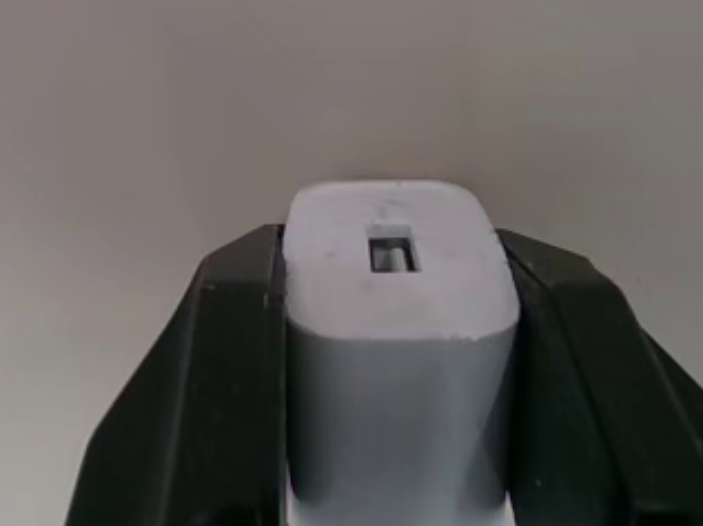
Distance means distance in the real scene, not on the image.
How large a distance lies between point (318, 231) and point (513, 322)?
2.1 cm

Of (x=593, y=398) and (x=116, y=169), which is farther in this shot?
(x=116, y=169)

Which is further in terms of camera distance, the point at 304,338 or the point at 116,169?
the point at 116,169

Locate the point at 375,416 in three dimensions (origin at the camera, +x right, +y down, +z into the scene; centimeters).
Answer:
(0.2, 1.3, 7.8)

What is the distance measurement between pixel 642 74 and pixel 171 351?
61 mm

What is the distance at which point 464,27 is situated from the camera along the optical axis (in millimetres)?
95

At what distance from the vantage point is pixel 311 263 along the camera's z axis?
82 millimetres

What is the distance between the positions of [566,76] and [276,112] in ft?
0.109

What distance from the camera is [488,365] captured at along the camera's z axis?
0.077 meters

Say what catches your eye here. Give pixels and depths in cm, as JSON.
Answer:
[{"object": "small white plastic cube charger", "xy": [398, 411], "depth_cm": 7.8}]

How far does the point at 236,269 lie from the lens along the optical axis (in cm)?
8.0

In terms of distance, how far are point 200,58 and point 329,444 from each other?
46 millimetres

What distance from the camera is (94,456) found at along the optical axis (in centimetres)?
6.4

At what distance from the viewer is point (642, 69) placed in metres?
0.098

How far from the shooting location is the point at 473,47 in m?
0.096

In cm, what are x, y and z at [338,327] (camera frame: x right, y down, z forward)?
(-0.1, 0.5, 7.5)

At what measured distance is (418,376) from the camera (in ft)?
0.249
